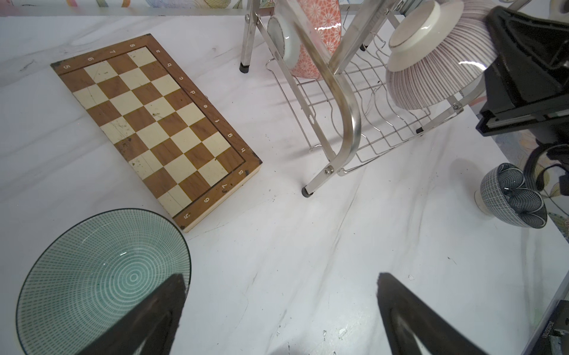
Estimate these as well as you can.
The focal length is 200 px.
How far would I have to move to get from the mint green bowl located at (101, 277) to the point at (133, 337) in a straight line? [cm] Just the number.
Answer:
18.3
At what distance from the camera does the mint green bowl located at (101, 277) appear? [cm] Just the number.
Answer:
19.0
Depth of the point at (261, 228) from the viewer? [cm] Just the number.
Answer:
26.7
Can you estimate how far the point at (372, 19) is from the point at (261, 228)? [cm] Just the number.
Answer:
23.2
Depth to the point at (454, 261), please. [cm] Just the number.
Answer:
34.0
